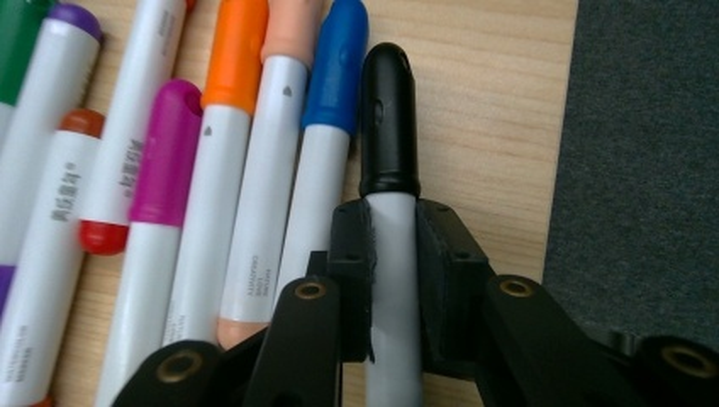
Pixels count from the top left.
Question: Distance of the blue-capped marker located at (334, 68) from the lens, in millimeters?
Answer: 116

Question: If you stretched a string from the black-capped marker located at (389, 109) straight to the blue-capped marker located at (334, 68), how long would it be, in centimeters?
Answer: 3.4

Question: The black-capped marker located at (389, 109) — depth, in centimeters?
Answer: 9.2

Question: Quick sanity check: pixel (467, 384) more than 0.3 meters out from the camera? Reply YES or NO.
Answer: NO

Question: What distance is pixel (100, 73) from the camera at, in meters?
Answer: 0.135

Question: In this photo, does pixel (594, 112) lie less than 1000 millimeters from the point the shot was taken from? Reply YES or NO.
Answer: YES

